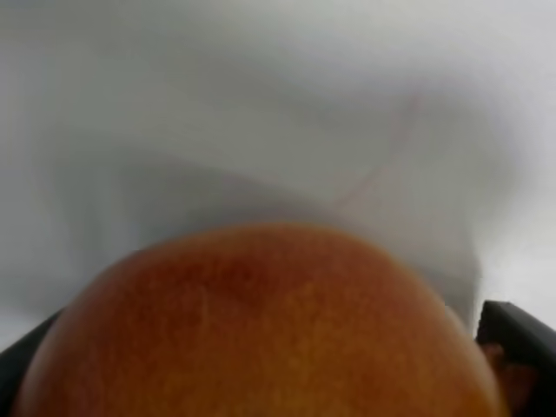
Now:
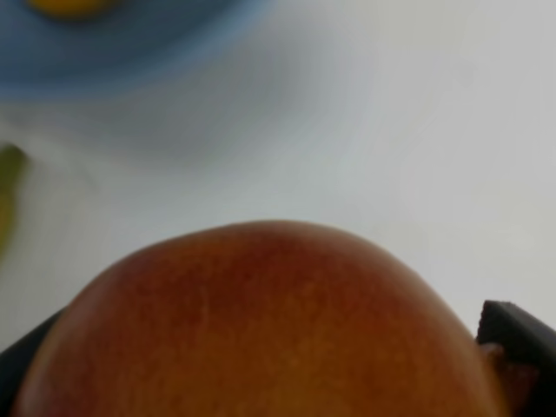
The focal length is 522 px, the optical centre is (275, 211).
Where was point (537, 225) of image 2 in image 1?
out of view
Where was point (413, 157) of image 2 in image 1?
[443, 18]
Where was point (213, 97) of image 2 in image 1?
out of view
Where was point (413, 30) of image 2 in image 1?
out of view
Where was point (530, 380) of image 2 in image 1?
on the gripper
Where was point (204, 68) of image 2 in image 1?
out of view
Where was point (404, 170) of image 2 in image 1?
[424, 50]
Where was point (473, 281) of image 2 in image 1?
out of view
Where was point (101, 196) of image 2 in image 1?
out of view
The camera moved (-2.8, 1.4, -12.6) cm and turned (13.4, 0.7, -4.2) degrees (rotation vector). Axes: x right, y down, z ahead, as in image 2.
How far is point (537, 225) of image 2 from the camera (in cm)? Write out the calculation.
In image 1: out of view, so can't triangulate
Depth by eye ≈ 24.1 cm
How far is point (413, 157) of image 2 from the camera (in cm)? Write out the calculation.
In image 1: (443, 18)
Lens distortion: small
Without the rotation = (443, 18) rotated by (-13.4, -0.7, 4.2) degrees = (436, 160)
Parallax in x = 436 - 413 = 23 px
Pixels from centre = 436 - 275 = 161 px
Depth = (focal length · move right - pixels from centre · move ahead) / parallax = (522 · (-2.8) - 161 · (-12.6)) / 23 = (-1461.6 - (-2028.6)) / 23 = 567 / 23 = 24.7 cm
